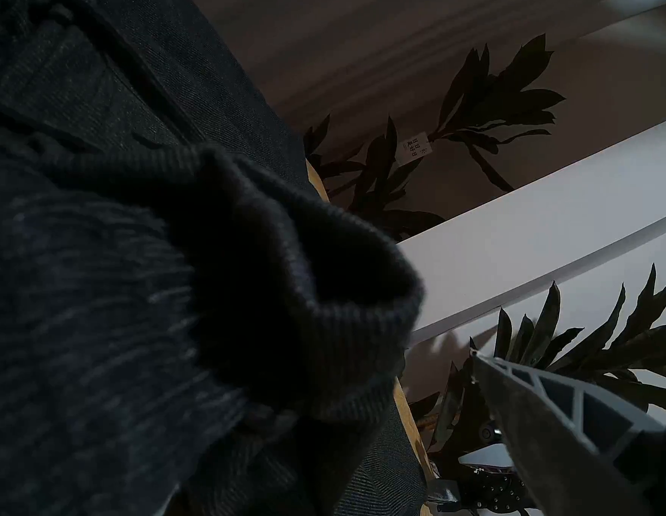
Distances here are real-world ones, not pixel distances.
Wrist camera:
1. Tell me how far it is between the spot at (414, 144) and the spot at (284, 232). Tell me briefly.
Estimated: 1231 mm.
2. At what distance from the camera does the spot at (659, 268) appear? Tell me briefly.
1122 mm, roughly.
3. What's the distance between the spot at (528, 352) and the spot at (282, 164)? Tell me briefly.
About 985 mm.
4. What's the z-distance of the spot at (284, 232) from the camera? Tell me briefly.
It's about 62 mm away.
5. At what distance from the camera does the spot at (615, 5) appear? Tell me briefly.
Its depth is about 1197 mm.
